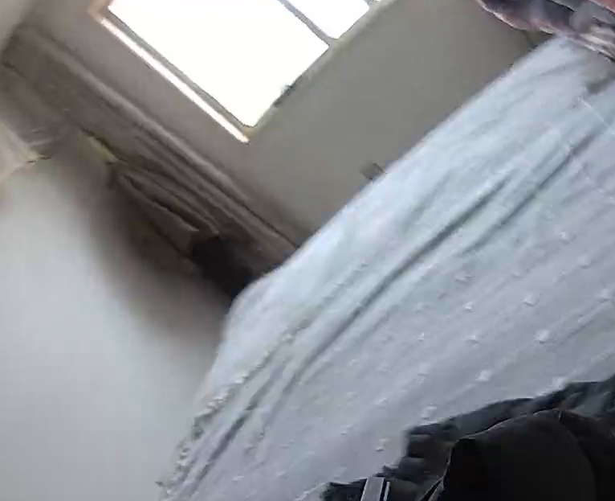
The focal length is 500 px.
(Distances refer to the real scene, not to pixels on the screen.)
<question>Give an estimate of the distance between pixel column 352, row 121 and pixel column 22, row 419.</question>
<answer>approx. 7.0ft</answer>
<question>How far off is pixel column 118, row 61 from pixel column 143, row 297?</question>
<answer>approx. 4.6ft</answer>
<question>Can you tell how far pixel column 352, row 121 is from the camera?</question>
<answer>approx. 8.7ft</answer>
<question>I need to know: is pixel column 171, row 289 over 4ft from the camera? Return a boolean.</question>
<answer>true</answer>
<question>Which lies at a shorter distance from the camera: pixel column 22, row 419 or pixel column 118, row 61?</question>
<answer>pixel column 22, row 419</answer>
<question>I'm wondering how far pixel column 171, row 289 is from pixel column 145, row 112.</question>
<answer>approx. 3.5ft</answer>
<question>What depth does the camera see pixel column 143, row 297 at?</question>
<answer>approx. 8.2ft</answer>
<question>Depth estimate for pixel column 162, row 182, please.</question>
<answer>approx. 8.7ft</answer>
